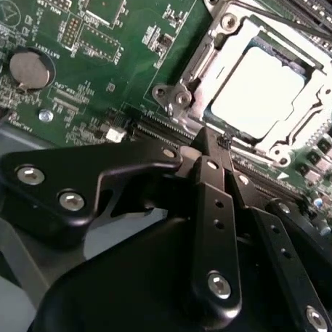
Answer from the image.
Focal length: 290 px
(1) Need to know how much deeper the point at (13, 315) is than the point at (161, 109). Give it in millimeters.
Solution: Something like 102 mm.
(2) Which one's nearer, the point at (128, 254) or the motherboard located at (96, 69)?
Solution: The point at (128, 254).
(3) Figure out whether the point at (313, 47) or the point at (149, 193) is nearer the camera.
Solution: the point at (149, 193)
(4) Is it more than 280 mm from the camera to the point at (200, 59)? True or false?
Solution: false
